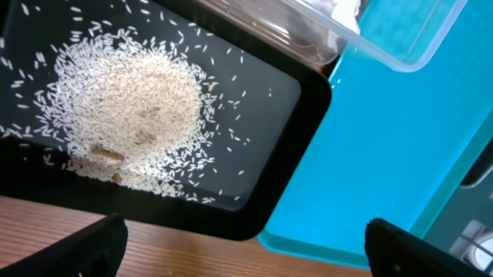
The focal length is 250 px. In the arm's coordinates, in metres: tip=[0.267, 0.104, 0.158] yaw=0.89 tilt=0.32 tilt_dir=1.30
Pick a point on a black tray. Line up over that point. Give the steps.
Black tray: pixel (283, 108)
Where the gripper would land: (197, 120)
Error right in the picture ≈ 0.091 m
Error up in the picture ≈ 0.007 m
Picture right, in the arm's axes = (cos(yaw), sin(yaw)) = (cos(0.89), sin(0.89)) = (0.629, 0.777)
Picture up, in the arm's axes = (-sin(yaw), cos(yaw)) = (-0.777, 0.629)
Move = error right × picture right + error up × picture up = 0.091 × (0.629, 0.777) + 0.007 × (-0.777, 0.629) = (0.052, 0.075) m
New position = tip + move = (0.267, 0.104) + (0.052, 0.075) = (0.319, 0.179) m
Length of the move = √(0.052² + 0.075²) = 0.091 m
Lined up before moving (within 0.02 m)? 0.091 ≥ 0.02, so no
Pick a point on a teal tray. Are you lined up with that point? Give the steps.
Teal tray: pixel (404, 133)
Where the gripper would land: (197, 120)
Error right in the picture ≈ 0.273 m
Error up in the picture ≈ -0.038 m
Picture right, in the arm's axes = (cos(yaw), sin(yaw)) = (cos(0.89), sin(0.89)) = (0.629, 0.777)
Picture up, in the arm's axes = (-sin(yaw), cos(yaw)) = (-0.777, 0.629)
Move = error right × picture right + error up × picture up = 0.273 × (0.629, 0.777) + (-0.038) × (-0.777, 0.629) = (0.201, 0.188) m
New position = tip + move = (0.267, 0.104) + (0.201, 0.188) = (0.468, 0.292) m
Length of the move = √(0.201² + 0.188²) = 0.275 m
Lined up (within 0.02 m)? 0.275 ≥ 0.02, so no
